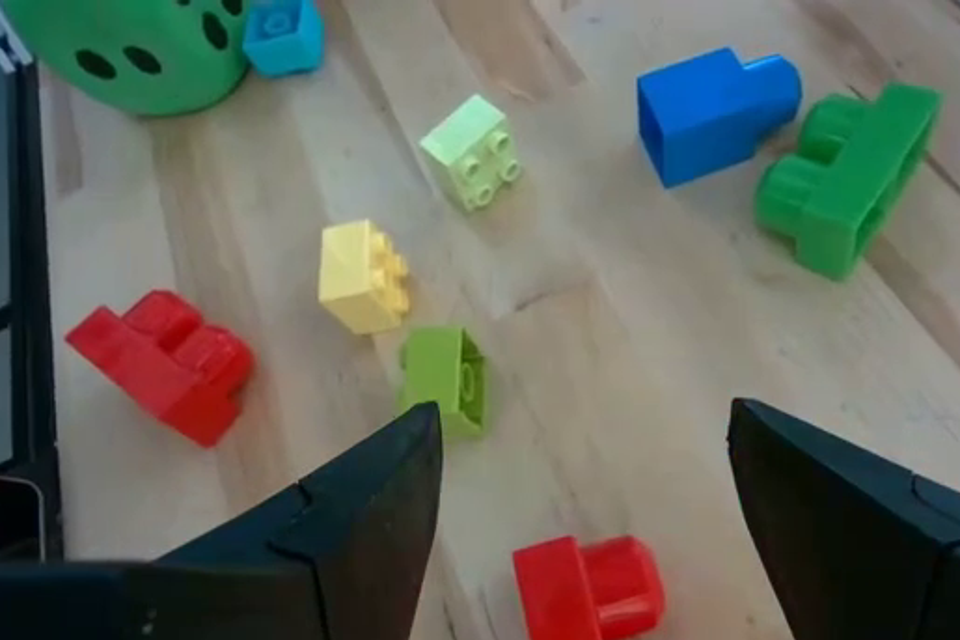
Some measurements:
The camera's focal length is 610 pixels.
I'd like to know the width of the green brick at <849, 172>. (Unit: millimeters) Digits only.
42

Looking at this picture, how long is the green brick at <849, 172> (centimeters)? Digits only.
6.6

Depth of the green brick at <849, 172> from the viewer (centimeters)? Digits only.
19.8

